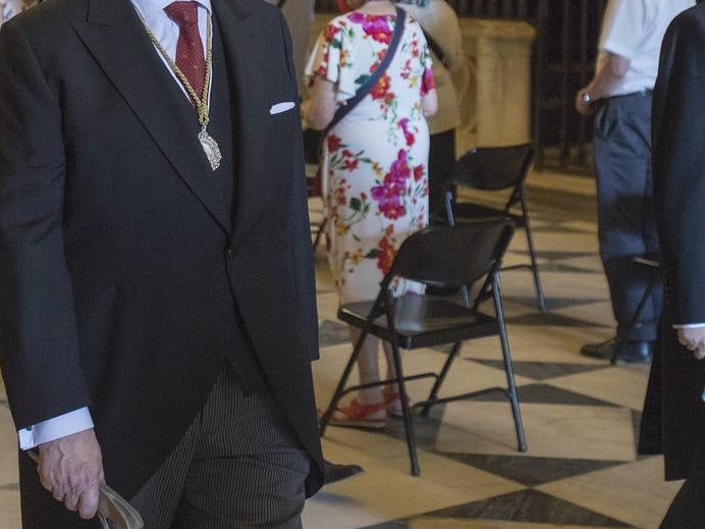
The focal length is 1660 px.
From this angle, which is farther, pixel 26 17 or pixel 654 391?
pixel 654 391

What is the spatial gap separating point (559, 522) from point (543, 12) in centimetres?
681

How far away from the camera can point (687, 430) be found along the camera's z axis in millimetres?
3561

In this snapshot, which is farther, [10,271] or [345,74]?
[345,74]

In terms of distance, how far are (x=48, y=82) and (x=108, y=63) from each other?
10cm

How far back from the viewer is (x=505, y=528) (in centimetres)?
465

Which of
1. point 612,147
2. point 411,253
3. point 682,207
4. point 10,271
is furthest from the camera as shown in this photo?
point 612,147

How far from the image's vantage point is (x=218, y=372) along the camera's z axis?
8.72ft

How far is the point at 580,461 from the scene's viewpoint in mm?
5285

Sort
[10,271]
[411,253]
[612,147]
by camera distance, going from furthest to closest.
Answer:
[612,147] > [411,253] > [10,271]

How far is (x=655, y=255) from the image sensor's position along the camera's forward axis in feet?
21.2

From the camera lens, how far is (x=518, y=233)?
9.51 meters

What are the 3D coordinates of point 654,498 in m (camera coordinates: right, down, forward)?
(0.88, 0.68, 4.91)

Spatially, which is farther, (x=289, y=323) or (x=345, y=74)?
(x=345, y=74)

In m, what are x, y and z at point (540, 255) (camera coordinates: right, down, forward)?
(1.01, -0.05, 8.96)

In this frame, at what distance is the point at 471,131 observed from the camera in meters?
11.3

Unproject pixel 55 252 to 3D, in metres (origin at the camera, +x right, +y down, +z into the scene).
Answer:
(-0.46, -0.02, 2.54)

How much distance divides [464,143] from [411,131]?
601 centimetres

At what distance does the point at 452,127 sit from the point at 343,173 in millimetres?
1984

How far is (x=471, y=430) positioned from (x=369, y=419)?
347 mm

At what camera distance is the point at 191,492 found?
273cm

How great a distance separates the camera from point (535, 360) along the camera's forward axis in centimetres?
663

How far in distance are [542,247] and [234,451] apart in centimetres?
668
